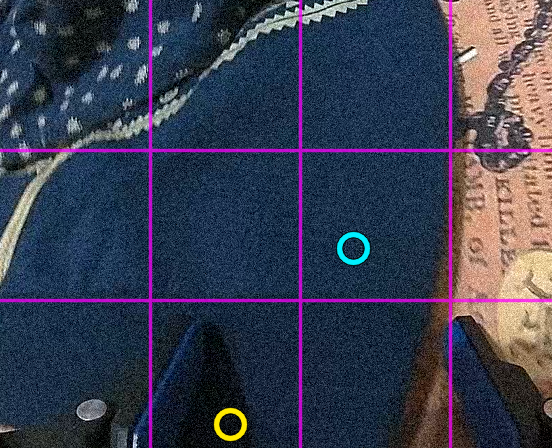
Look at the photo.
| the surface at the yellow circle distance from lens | 11.7 centimetres |
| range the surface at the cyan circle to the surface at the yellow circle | 6.6 centimetres |
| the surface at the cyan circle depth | 12.8 centimetres |
